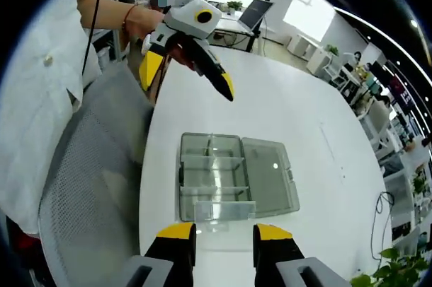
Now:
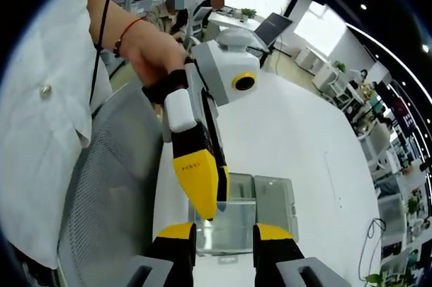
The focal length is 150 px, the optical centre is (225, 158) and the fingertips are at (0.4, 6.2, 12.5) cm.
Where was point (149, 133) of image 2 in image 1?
[138, 108]
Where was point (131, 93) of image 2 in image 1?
[119, 71]
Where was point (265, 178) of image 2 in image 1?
[255, 140]
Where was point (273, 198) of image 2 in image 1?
[265, 162]
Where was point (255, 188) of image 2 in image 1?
[243, 149]
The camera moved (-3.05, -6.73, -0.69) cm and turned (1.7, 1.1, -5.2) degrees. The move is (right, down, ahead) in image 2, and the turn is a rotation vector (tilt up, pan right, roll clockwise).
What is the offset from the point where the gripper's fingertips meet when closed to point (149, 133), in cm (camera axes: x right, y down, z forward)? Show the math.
Same point in image 1: (138, 108)
Lens distortion: too large to triangulate
Depth by eye: about 29.8 cm
Right of the camera: about -16.6 cm
Down from the camera: about -5.5 cm
Offset = (right, down, depth) - fingertips = (-16.6, -5.5, 29.8) - (0.4, 6.2, 12.5) = (-17.0, -11.7, 17.3) cm
Is that point where the fingertips would close? no
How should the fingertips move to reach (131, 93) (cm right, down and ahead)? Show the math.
Same point in image 1: (119, 71)
Lens distortion: too large to triangulate
Depth by eye: about 21.8 cm
Right of the camera: about -17.3 cm
Down from the camera: about -11.9 cm
Offset = (right, down, depth) - fingertips = (-17.3, -11.9, 21.8) - (0.4, 6.2, 12.5) = (-17.7, -18.1, 9.3) cm
Is that point where the fingertips would close? no
